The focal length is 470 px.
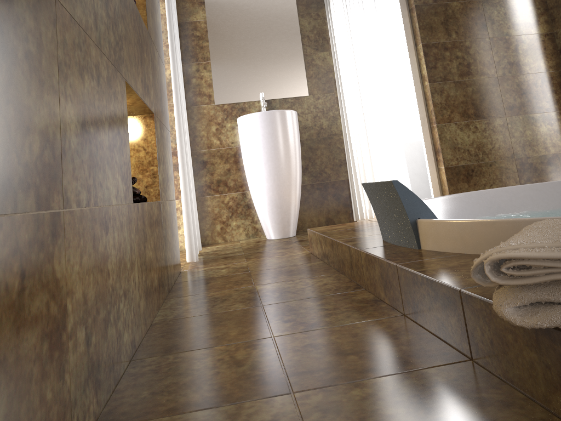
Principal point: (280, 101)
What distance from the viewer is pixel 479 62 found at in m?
4.14

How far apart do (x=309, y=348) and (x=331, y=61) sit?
3.10 meters

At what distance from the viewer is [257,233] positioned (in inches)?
143

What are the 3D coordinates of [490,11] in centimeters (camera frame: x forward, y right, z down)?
(425, 189, -81)

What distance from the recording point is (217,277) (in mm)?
2088

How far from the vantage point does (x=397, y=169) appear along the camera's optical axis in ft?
12.7

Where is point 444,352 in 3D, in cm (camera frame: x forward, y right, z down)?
(91, 32, 48)

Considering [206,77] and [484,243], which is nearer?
[484,243]

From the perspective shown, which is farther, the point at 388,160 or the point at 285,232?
the point at 388,160

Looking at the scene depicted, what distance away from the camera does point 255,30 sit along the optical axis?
395 cm

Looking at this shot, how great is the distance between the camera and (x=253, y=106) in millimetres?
3830

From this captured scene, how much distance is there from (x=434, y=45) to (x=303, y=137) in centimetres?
143

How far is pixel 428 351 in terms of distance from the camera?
93 centimetres

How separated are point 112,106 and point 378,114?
9.86 ft

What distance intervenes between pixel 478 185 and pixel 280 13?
2.18 metres

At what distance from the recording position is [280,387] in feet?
2.78

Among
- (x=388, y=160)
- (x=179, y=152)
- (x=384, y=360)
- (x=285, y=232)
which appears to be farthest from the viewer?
(x=388, y=160)

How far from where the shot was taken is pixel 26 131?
24.8 inches

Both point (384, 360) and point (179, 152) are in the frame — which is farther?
point (179, 152)

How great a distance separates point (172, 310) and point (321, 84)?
2.61m

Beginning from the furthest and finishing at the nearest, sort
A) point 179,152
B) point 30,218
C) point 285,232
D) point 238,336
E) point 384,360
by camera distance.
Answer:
point 285,232, point 179,152, point 238,336, point 384,360, point 30,218

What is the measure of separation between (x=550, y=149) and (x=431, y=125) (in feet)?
3.39

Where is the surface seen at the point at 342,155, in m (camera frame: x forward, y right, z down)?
(3.84, 0.50, 0.44)
